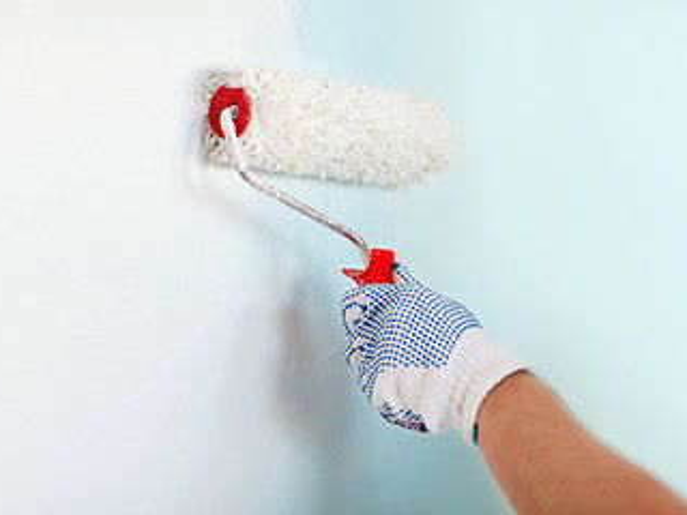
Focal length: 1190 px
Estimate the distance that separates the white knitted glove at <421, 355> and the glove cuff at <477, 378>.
~4.6 cm

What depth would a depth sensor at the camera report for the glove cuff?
~84.2 cm

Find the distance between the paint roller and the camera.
~90.3 cm

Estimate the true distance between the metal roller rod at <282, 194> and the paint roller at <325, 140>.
~5.4 cm

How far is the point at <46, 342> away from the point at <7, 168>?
~11.9 cm

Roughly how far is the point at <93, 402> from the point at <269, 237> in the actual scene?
~19.1 cm

